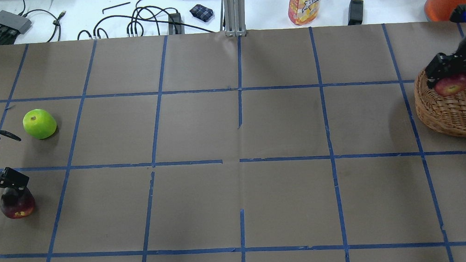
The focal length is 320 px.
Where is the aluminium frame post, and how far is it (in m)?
(234, 9), 0.975 m
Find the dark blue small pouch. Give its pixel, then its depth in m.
(203, 14), 1.206 m
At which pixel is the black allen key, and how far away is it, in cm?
(124, 4), 128.5 cm
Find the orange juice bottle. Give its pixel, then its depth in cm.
(300, 11), 116.1 cm
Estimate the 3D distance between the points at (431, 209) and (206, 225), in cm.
55.9
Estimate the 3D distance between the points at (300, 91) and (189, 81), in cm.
34.2
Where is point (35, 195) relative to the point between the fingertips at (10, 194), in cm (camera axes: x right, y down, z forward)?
4.0, 0.5, 3.9
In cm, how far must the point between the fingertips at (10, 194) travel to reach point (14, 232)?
9.8
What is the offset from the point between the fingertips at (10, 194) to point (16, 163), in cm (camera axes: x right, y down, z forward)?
-4.5, -8.1, 9.0
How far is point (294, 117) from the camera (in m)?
0.935
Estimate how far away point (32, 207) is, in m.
0.829
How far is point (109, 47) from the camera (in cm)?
108.4
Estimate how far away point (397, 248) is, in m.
0.770
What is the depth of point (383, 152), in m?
0.869
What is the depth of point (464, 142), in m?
0.869
